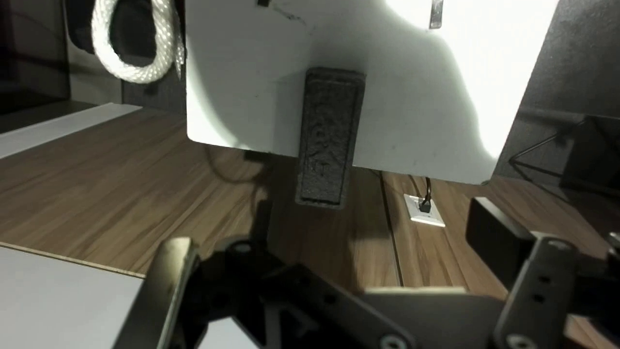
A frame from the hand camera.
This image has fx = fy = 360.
- what is distance of the unmoved dark block at (330, 137) to the camera
Give it in inches. Roughly is fine. Number only.
= 13
- Depth of the point at (389, 167) from the viewer (inches)? Roughly is fine. Number only.
= 14
- What's the depth to the point at (15, 30) (inches)? Roughly is fine. Number only.
= 50
- Find the depth of the point at (410, 106). Give it in inches. Roughly is fine. Number only.
= 13
- How much more distant than the desk at (411, 121) is the point at (124, 85) (inches)? Roughly is fine. Number only.
= 39
- What's the depth of the point at (91, 127) in this frame (inches)? Roughly is fine. Number only.
= 42
